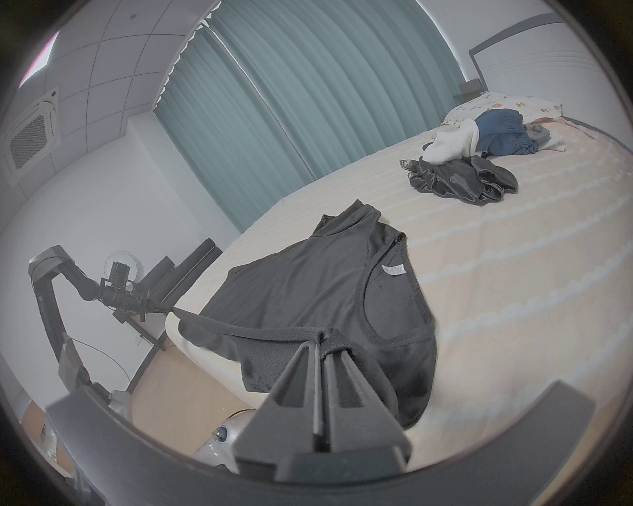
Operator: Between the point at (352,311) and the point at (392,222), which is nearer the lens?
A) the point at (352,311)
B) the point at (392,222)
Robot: A
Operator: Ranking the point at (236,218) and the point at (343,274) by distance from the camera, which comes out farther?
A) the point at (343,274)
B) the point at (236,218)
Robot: B
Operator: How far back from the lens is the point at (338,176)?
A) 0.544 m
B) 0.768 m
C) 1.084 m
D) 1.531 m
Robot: C
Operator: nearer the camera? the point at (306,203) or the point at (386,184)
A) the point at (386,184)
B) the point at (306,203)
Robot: A
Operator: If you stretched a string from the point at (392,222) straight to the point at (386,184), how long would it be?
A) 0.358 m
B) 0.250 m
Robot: B
